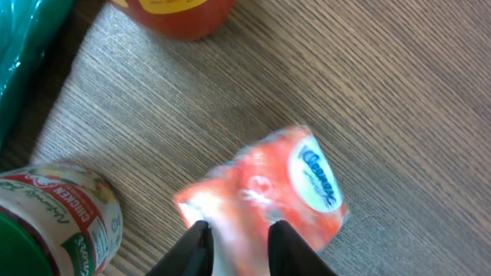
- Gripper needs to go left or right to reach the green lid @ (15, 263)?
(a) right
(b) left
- (b)
